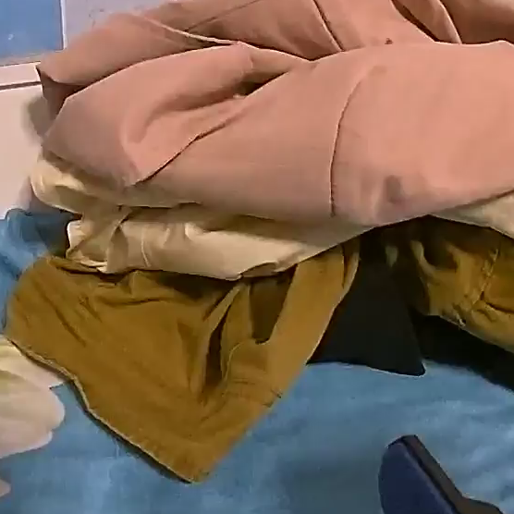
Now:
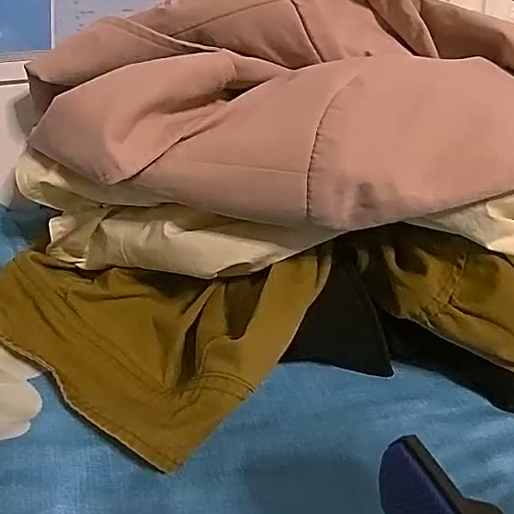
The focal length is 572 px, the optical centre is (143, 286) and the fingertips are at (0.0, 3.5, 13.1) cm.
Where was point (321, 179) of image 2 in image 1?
[345, 174]
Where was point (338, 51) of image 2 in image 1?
[358, 39]
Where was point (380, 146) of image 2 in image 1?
[405, 137]
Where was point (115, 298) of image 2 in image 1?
[137, 302]
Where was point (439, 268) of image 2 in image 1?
[470, 263]
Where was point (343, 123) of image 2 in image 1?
[366, 114]
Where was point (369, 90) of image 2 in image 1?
[391, 78]
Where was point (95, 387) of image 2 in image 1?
[119, 395]
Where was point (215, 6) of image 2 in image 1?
out of view
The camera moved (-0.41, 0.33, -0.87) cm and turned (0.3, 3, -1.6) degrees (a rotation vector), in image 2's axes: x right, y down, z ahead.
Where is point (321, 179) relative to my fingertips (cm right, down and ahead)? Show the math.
In image 1: (345, 174)
Lens distortion: too large to triangulate
Depth by eye: about 23.3 cm
Right of the camera: about 7.6 cm
Down from the camera: about -4.5 cm
From the fingertips = (right, down, depth) - fingertips = (7.6, -4.5, 23.3) - (0.0, 3.5, 13.1) = (7.6, -8.0, 10.2) cm
Is that point where the fingertips would close? no
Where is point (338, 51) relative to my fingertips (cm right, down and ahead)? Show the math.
In image 1: (358, 39)
Lens distortion: too large to triangulate
Depth by eye: about 26.8 cm
Right of the camera: about 10.2 cm
Down from the camera: about -12.3 cm
From the fingertips = (right, down, depth) - fingertips = (10.2, -12.3, 26.8) - (0.0, 3.5, 13.1) = (10.2, -15.8, 13.7) cm
Is that point where the fingertips would close? no
